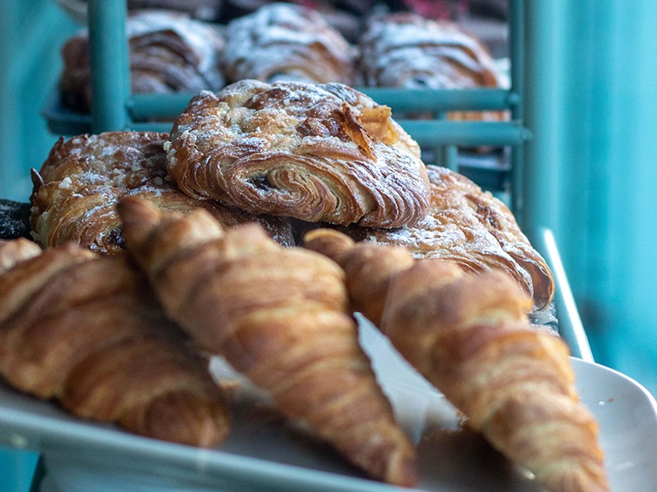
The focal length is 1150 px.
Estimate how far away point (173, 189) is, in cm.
60.3
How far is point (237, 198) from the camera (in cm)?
57.2
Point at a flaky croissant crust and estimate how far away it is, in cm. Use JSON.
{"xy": [300, 154], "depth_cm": 58.3}
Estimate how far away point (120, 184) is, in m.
0.613
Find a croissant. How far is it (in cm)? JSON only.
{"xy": [274, 327], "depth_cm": 36.6}
